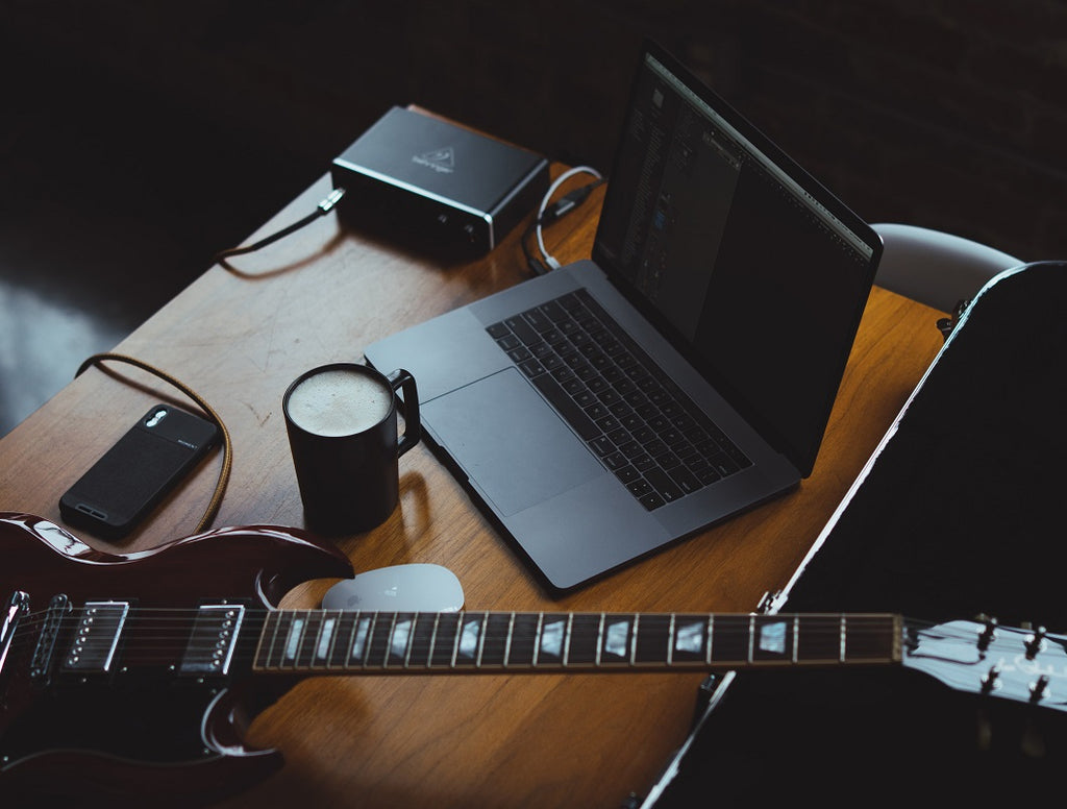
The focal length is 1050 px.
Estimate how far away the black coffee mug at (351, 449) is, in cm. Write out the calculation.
Opposite edges: (350, 362), (350, 536)
True size across the line of sight ≈ 15.8 cm
Apparent size = 536 - 362 = 174 px
Depth = focal length · true size / apparent size = 1050 · 15.8 / 174 = 95.3 cm
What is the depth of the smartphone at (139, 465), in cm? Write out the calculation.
Opposite edges: (83, 530), (202, 415)
True size across the line of sight ≈ 16.4 cm
Apparent size = √((202 - 83)² + (530 - 415)²) = 165 px
Depth = focal length · true size / apparent size = 1050 · 16.4 / 165 = 104.4 cm
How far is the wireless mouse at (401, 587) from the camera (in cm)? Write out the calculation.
Opposite edges: (323, 596), (465, 596)
True size across the line of sight ≈ 12.7 cm
Apparent size = 465 - 323 = 142 px
Depth = focal length · true size / apparent size = 1050 · 12.7 / 142 = 93.9 cm
